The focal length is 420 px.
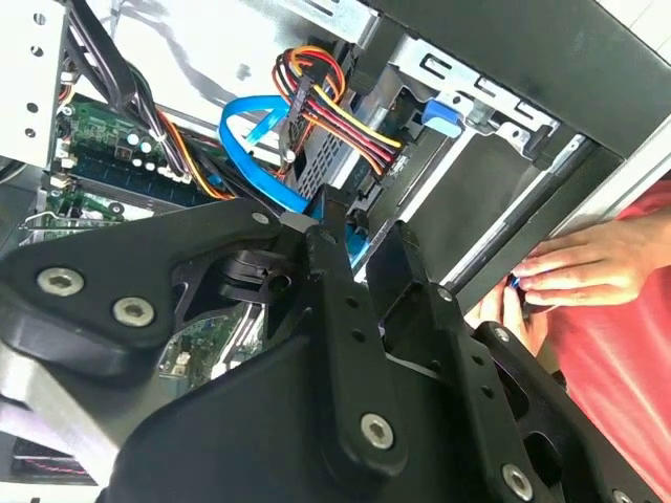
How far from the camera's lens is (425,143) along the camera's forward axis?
0.618ft

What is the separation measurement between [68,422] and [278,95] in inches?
6.81

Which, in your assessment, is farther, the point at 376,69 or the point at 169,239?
the point at 376,69

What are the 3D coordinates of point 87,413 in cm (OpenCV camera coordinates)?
(-3.7, 2.5, 6.2)

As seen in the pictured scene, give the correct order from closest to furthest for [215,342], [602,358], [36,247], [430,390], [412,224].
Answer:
1. [36,247]
2. [430,390]
3. [412,224]
4. [215,342]
5. [602,358]

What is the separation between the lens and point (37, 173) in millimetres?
319

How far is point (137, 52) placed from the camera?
0.284m

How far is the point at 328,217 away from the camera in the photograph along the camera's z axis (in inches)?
5.23

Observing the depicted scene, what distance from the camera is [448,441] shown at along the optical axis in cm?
8.0

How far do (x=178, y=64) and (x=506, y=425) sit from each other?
30.6 centimetres

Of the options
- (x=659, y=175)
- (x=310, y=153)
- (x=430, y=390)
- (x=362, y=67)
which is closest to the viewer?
(x=430, y=390)

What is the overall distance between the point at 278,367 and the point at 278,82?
0.140m

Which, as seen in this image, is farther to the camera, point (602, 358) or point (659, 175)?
point (602, 358)

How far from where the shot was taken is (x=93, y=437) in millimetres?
62

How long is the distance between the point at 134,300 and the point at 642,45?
0.189 m

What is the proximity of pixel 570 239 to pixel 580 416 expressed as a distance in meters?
0.406

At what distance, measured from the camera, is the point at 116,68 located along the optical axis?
17.6 cm

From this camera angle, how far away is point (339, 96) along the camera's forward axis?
226 millimetres

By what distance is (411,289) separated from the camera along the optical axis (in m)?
0.131

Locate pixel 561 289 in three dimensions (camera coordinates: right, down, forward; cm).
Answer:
(24.5, 4.5, 44.5)

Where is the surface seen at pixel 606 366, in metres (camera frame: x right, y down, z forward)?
(0.414, 0.179, 0.624)

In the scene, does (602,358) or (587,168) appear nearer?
(587,168)

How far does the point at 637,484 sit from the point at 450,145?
0.144 meters
